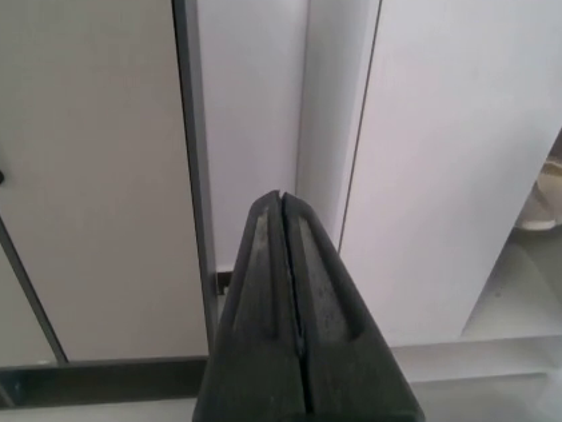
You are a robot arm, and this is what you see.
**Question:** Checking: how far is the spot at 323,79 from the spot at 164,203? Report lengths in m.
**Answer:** 0.266 m.

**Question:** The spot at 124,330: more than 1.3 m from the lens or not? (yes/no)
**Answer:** No.

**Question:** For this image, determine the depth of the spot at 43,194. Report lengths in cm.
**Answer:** 49.0 cm.

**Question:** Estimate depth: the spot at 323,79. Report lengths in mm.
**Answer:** 589 mm.

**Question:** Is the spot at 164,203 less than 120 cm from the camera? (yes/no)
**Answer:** Yes.

